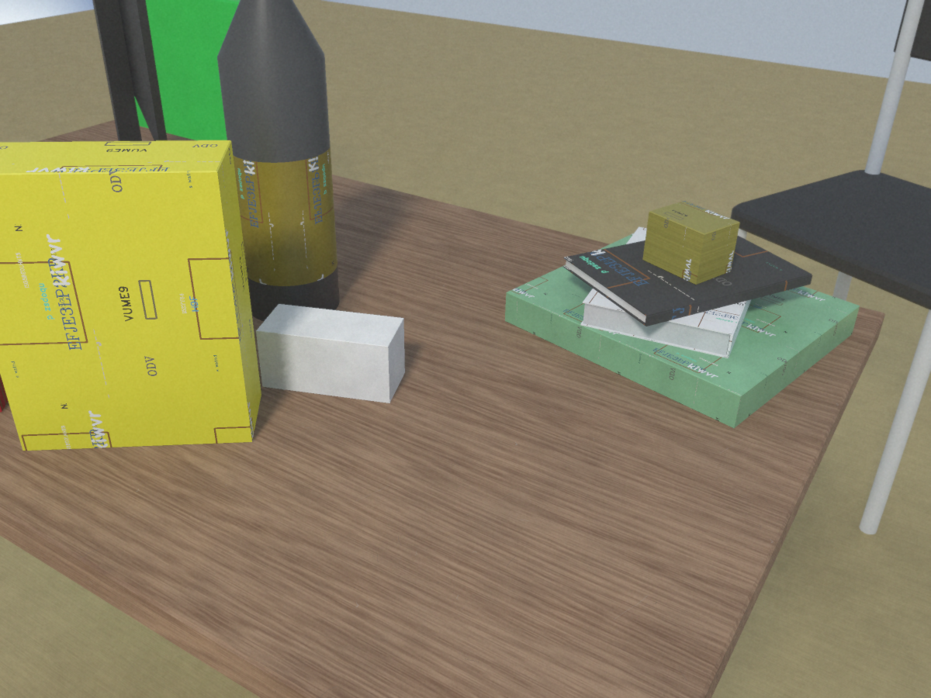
Euclidean distance the block near (332, 352) to the box near (125, 295) - 16.6 cm
camera-to-block near (332, 352) distance - 69.6 cm
camera range to the book near (676, 294) - 74.6 cm
farther item, the box near (125, 295) vs point (759, 302) - point (759, 302)
